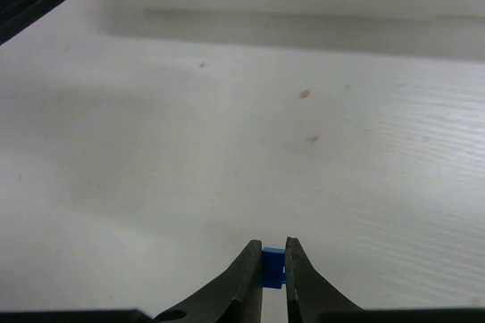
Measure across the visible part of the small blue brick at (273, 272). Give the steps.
Real size: about 1.6 cm
Edges: (273, 248), (273, 288)
Apparent size = 288 - 248 = 40 px
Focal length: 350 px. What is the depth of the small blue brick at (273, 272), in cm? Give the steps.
Depth = focal length * real size / apparent size = 350 * 1.6 / 40 = 14.0 cm
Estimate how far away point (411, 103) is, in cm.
18.7
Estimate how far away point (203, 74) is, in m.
0.219
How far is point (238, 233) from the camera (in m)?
0.211
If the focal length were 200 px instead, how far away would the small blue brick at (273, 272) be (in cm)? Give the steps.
Depth = focal length * real size / apparent size = 200 * 1.6 / 40 = 8.0 cm
